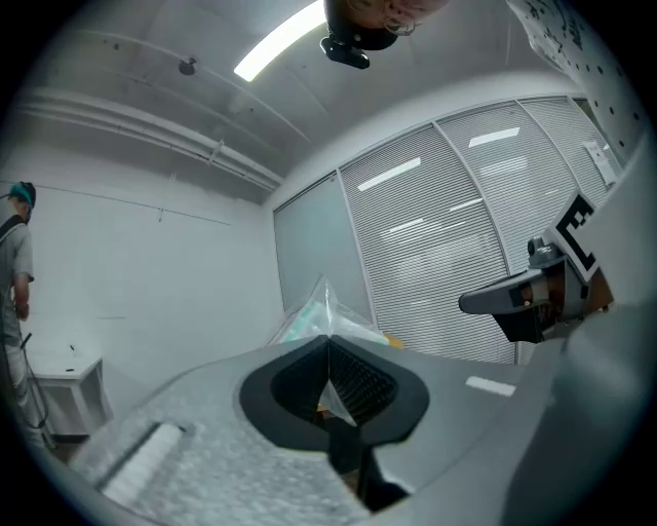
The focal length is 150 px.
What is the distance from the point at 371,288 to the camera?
129.9 centimetres

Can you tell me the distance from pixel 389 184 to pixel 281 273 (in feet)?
5.257

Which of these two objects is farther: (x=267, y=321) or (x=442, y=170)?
(x=267, y=321)

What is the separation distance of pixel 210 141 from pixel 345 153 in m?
1.540

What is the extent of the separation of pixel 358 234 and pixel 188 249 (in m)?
1.805

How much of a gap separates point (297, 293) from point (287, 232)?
0.795 m

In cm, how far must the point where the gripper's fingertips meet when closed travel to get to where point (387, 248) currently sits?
126.6

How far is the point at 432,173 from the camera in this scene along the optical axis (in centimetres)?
107.8

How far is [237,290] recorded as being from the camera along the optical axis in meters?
1.703

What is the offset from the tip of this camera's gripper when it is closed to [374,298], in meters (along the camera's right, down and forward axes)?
(0.392, 0.263, 1.165)

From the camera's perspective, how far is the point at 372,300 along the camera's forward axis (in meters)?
1.272

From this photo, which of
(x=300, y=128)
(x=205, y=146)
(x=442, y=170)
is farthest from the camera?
(x=300, y=128)

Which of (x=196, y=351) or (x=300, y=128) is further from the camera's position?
(x=300, y=128)

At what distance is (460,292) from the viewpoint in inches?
35.40

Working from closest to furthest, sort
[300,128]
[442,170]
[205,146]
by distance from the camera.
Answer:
[442,170] < [205,146] < [300,128]

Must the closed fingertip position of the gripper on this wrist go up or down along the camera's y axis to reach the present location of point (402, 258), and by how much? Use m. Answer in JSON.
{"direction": "up", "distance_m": 0.080}

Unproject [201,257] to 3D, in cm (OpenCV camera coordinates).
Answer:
(-140.2, -4.7, 144.8)

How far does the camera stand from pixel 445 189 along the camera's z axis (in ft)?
3.342

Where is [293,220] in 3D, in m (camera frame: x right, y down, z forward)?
(-0.449, -0.538, 1.952)

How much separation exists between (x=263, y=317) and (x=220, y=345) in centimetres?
63.5

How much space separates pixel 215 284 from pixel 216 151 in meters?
1.501

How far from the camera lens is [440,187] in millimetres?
1039

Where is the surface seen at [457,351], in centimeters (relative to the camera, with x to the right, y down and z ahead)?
(95.8, 66.8, 84.5)

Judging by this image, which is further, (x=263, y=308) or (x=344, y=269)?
(x=263, y=308)

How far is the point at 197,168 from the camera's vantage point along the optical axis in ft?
5.170

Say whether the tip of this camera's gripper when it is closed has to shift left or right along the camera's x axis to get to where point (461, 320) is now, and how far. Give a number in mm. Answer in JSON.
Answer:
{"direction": "right", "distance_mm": 955}

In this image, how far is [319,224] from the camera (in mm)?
1692
